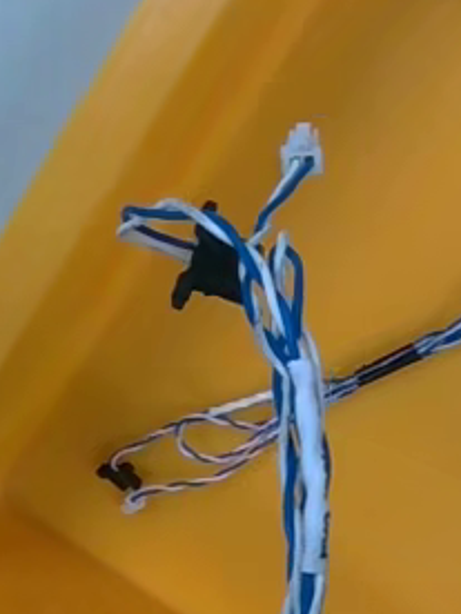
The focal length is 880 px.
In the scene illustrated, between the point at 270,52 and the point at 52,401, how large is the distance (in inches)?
4.70

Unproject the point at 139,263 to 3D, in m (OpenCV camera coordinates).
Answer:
(-0.026, -0.012, 0.262)

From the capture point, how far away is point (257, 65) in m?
0.250

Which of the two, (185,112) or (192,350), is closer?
(185,112)

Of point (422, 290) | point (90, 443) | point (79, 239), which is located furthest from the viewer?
point (90, 443)

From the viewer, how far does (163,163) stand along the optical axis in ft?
0.740

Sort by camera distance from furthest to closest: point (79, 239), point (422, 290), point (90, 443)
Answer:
point (90, 443), point (422, 290), point (79, 239)

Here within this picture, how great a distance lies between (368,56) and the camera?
249 millimetres

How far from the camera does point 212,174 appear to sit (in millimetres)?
259

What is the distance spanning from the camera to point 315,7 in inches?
9.82

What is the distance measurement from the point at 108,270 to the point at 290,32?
0.268 feet

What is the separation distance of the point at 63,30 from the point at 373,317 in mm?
119

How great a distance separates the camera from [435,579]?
0.263m

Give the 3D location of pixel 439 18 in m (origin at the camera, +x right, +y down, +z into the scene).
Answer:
(0.057, -0.077, 0.245)

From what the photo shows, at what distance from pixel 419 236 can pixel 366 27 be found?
0.058 metres

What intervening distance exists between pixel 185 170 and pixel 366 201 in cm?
5.1

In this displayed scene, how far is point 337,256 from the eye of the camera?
0.841 feet

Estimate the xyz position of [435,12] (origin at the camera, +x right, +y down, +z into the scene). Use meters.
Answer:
(0.055, -0.079, 0.245)

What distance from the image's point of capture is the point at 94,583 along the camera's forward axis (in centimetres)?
27.2

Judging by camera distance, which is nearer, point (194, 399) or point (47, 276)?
point (47, 276)

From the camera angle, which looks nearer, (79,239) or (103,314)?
(79,239)

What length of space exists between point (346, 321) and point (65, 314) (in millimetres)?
80

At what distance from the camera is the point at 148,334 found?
0.268 metres
